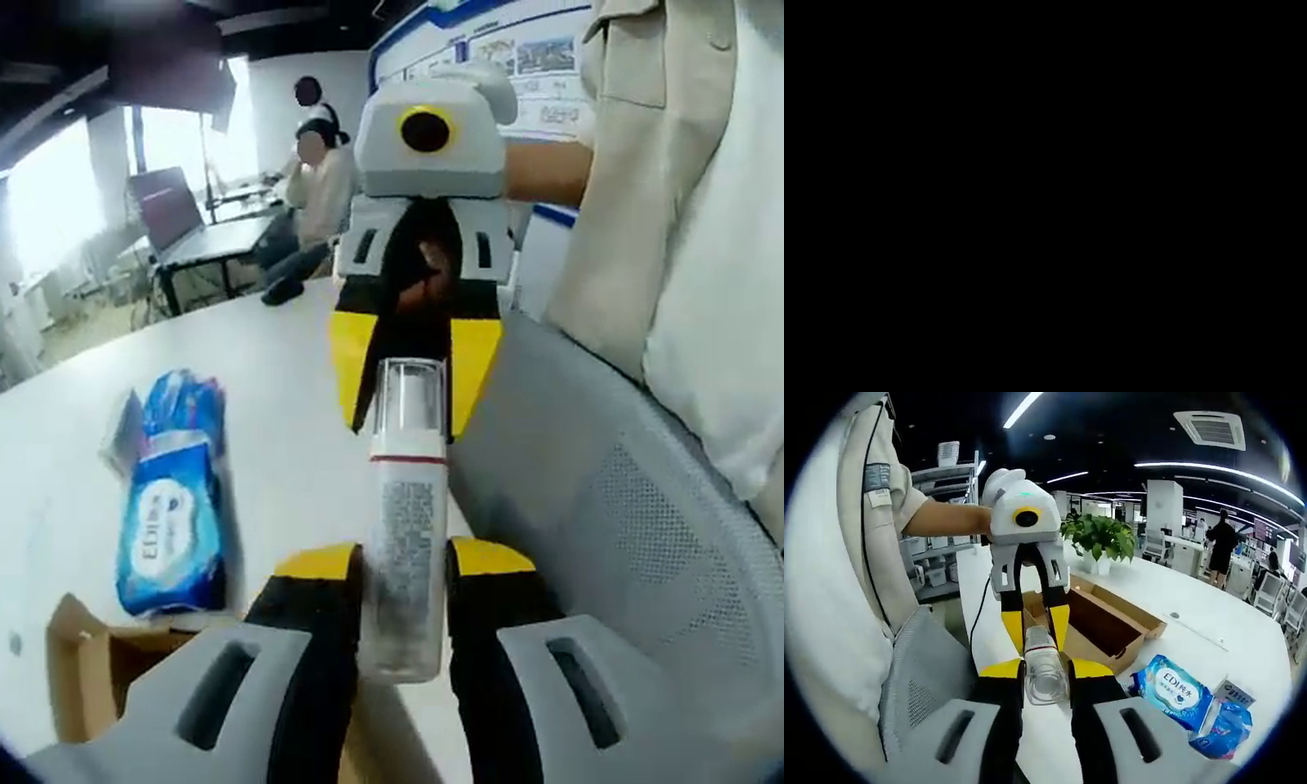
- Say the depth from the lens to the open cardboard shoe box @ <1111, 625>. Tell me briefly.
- Estimated at 35.6 centimetres.
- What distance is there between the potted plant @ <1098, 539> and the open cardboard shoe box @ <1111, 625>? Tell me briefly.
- Somewhere around 47.3 centimetres.
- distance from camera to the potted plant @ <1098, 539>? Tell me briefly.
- Approximately 71.7 centimetres.
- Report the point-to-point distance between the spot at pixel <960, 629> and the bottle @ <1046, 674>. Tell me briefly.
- I get 182.6 centimetres.
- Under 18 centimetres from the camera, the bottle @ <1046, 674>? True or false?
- True.
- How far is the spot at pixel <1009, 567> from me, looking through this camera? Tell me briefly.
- It's 18.7 centimetres away.
